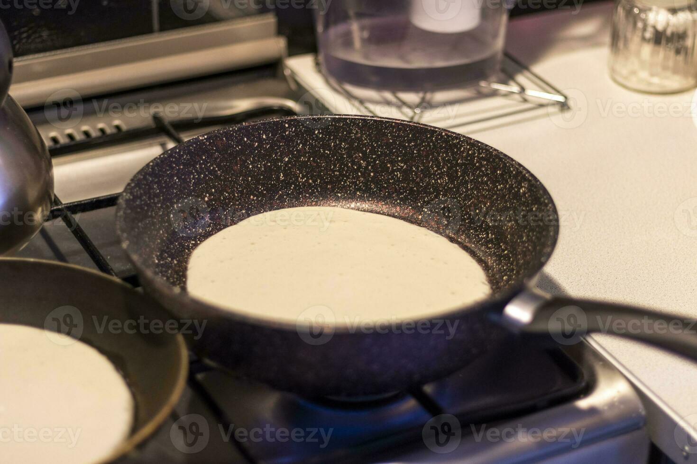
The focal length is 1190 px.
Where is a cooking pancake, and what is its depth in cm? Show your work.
Position in the image: (333, 267)
Edges: (189, 263), (483, 273)
Apparent span = √((483 - 189)² + (273 - 263)²) = 294 px
Actual span ≈ 19.7 cm
Depth = focal length · actual span / apparent span = 1190 · 19.7 / 294 = 79.7 cm
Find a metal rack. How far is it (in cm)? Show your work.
Position in the image: (426, 103)
Edges: (296, 81), (570, 102)
Apparent span = √((570 - 296)² + (102 - 81)²) = 275 px
Actual span ≈ 25.7 cm
Depth = focal length · actual span / apparent span = 1190 · 25.7 / 275 = 111.2 cm
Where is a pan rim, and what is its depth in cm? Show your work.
Position in the image: (336, 326)
Edges: (120, 236), (555, 229)
Apparent span = √((555 - 120)² + (236 - 229)²) = 435 px
Actual span ≈ 24.9 cm
Depth = focal length · actual span / apparent span = 1190 · 24.9 / 435 = 68.1 cm
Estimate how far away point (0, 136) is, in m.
0.80
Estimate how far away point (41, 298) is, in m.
0.75
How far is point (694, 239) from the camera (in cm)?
91.8
